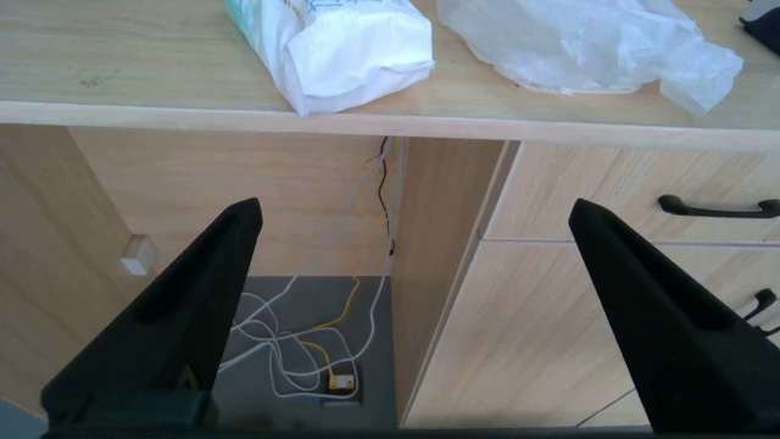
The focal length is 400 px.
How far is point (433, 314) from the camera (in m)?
0.64
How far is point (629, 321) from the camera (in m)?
0.10
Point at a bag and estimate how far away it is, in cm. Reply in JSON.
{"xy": [345, 49], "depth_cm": 27.2}
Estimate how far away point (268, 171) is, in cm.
97.6
